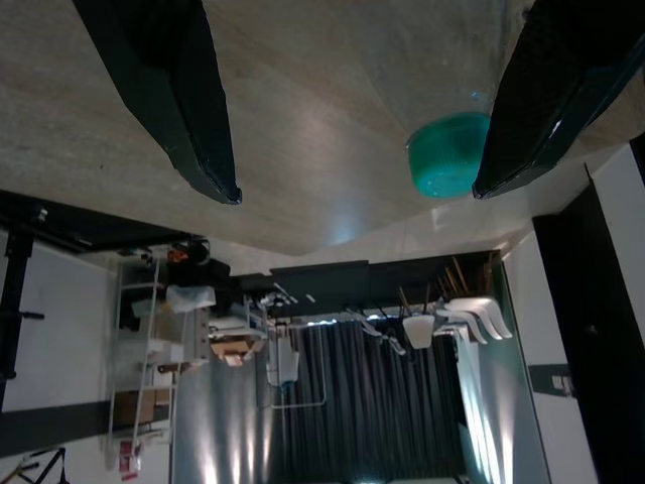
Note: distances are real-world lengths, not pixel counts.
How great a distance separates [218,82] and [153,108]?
0.017 m

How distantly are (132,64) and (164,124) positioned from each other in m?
0.012

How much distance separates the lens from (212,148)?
81 mm

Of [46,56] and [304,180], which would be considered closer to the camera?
[46,56]

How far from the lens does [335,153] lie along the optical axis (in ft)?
1.663

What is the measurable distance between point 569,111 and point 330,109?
369 millimetres

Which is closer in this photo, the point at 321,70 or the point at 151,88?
the point at 151,88

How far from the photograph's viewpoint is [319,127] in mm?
448

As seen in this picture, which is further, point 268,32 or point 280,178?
point 280,178

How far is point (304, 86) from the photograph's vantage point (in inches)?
14.98

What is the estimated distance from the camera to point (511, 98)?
0.287ft

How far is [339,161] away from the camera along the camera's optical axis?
52.7 centimetres

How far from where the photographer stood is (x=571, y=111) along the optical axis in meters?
0.072

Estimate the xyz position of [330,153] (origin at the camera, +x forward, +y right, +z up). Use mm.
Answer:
(506, 6, 122)

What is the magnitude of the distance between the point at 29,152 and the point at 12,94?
0.378 feet

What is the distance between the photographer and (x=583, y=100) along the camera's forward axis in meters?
0.069

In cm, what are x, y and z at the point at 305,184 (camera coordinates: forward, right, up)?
(58.6, -2.9, 9.7)
